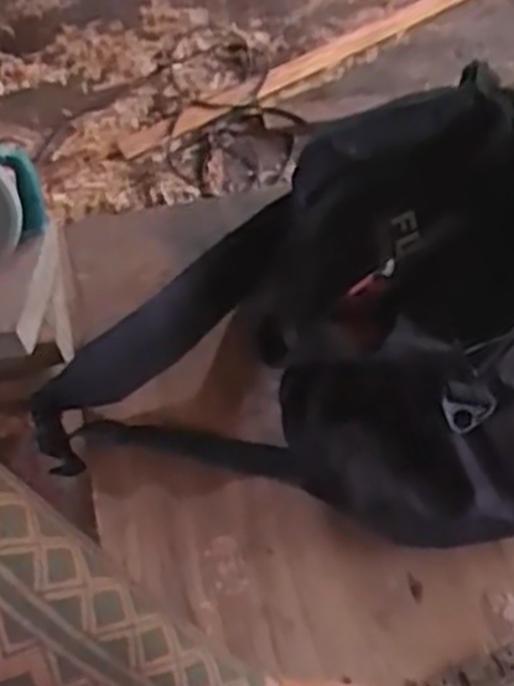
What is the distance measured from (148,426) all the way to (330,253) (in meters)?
0.198

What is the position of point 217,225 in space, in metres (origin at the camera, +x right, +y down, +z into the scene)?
(-0.033, -0.099, 0.756)

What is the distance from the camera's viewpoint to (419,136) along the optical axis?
0.706 m

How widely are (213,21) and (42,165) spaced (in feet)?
1.732

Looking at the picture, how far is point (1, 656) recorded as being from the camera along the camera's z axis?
30.9cm

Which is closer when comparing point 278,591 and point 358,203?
point 278,591

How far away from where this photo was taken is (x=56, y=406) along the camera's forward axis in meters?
0.675

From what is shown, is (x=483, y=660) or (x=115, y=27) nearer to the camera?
(x=483, y=660)

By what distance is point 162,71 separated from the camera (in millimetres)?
1845

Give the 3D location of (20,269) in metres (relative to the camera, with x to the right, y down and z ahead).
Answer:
(-0.343, -0.105, 1.312)

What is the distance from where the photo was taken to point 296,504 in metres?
0.631

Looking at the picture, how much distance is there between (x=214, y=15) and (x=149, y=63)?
0.193m

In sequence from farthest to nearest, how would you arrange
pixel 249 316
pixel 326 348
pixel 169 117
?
pixel 169 117 > pixel 249 316 > pixel 326 348

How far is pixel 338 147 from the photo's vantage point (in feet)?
2.297

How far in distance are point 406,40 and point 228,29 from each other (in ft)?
1.314

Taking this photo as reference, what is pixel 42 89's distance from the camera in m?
1.821

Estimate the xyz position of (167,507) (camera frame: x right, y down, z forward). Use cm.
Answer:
(-6.6, 12.2, 63.8)

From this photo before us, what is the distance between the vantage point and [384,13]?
1989 millimetres

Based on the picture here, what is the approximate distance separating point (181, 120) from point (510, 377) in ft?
4.352

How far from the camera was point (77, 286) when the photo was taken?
2.519 ft

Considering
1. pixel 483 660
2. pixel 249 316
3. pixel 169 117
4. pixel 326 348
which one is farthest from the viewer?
pixel 169 117

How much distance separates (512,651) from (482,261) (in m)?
0.292
